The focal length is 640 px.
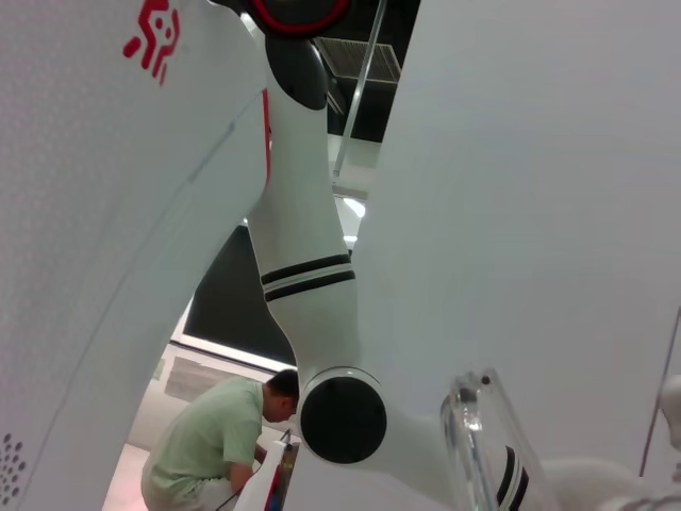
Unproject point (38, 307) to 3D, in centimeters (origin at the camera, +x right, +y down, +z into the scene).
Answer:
(-10.6, 1.7, 22.3)

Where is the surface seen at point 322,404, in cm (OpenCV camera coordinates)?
(-1.7, 10.0, 44.2)

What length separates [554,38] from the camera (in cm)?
77.0

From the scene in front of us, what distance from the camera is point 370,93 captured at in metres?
3.982

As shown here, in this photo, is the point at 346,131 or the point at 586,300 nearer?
the point at 586,300

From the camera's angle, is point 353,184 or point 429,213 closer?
point 429,213

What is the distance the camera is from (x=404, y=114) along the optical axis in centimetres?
79.7

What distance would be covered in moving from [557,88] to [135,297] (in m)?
0.619

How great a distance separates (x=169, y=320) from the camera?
1.066ft

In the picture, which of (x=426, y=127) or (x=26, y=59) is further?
(x=426, y=127)

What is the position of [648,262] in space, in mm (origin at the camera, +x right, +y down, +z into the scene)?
(324, 5, 701)

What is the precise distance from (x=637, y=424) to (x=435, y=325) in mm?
231

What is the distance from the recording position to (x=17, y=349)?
220mm

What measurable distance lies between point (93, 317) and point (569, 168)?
608mm

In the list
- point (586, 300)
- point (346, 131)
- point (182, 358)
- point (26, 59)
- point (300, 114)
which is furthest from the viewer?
point (182, 358)

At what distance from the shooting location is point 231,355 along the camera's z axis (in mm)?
4459

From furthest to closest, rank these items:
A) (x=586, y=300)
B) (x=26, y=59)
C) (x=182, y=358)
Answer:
(x=182, y=358)
(x=586, y=300)
(x=26, y=59)

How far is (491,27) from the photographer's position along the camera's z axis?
791 mm

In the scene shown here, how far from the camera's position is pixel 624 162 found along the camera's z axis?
28.55 inches

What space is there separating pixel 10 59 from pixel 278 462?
1.651 metres

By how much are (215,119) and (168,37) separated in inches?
2.54

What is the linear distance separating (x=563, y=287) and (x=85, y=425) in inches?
22.11

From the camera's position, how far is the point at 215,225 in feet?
1.121
